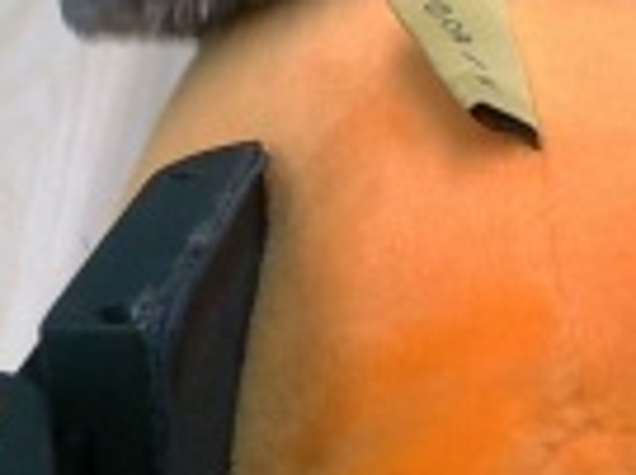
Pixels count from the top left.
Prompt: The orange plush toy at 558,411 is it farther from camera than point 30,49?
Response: No.

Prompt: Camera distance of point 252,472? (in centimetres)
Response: About 8.9cm.

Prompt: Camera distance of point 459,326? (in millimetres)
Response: Around 83mm.

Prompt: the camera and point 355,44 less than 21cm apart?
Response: Yes.

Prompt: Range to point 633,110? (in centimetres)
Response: It's 8.6cm away.

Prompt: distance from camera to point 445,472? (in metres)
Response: 0.079m, roughly.

